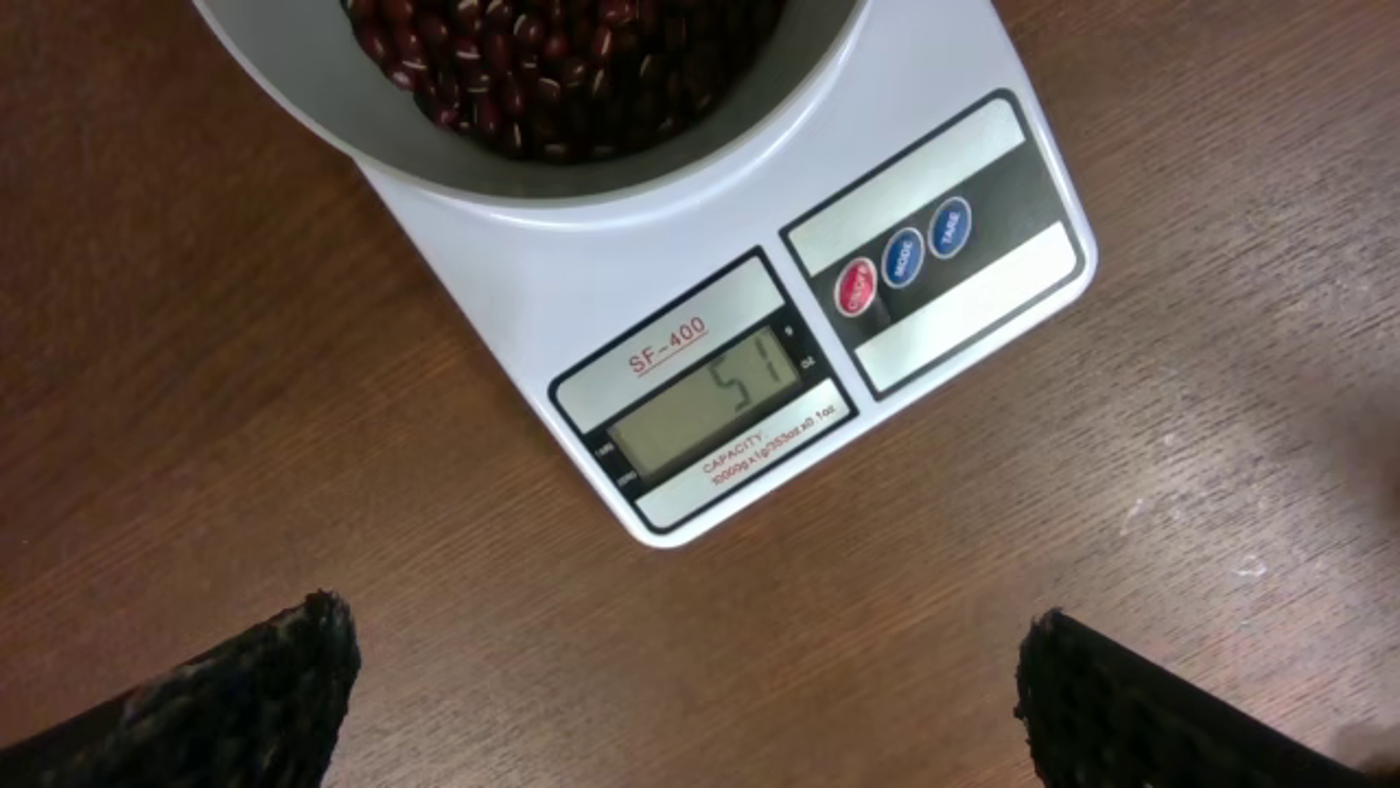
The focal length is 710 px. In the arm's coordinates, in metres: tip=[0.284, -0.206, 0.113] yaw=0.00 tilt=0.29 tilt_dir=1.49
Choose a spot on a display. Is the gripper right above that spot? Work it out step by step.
Display: at (712, 401)
Going straight down, the gripper lands at: (690, 453)
Error right in the picture ≈ 0.006 m
Error up in the picture ≈ 0.015 m
Picture right, in the arm's axes = (cos(yaw), sin(yaw)) = (cos(0.00), sin(0.00)) = (1.000, 0.000)
Picture up, in the arm's axes = (-sin(yaw), cos(yaw)) = (0.000, 1.000)
Move = error right * picture right + error up * picture up = 0.006 * (1.000, 0.000) + 0.015 * (0.000, 1.000) = (0.006, 0.015) m
Target = tip + move = (0.284, -0.206) + (0.006, 0.015) = (0.290, -0.191) m
Length of the move = sqrt(0.006^2 + 0.015^2) = 0.016 m
Lined up (within 0.02 m)? 0.016 < 0.02, so yes
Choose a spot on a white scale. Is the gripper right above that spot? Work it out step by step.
White scale: at (722, 314)
Going straight down, the gripper lands at: (690, 453)
Error right in the picture ≈ 0.009 m
Error up in the picture ≈ 0.039 m
Picture right, in the arm's axes = (cos(yaw), sin(yaw)) = (cos(0.00), sin(0.00)) = (1.000, 0.000)
Picture up, in the arm's axes = (-sin(yaw), cos(yaw)) = (0.000, 1.000)
Move = error right * picture right + error up * picture up = 0.009 * (1.000, 0.000) + 0.039 * (0.000, 1.000) = (0.009, 0.039) m
Target = tip + move = (0.284, -0.206) + (0.009, 0.039) = (0.293, -0.167) m
Length of the move = sqrt(0.009^2 + 0.039^2) = 0.040 m
Lined up (within 0.02 m)? 0.040 >= 0.02, so no
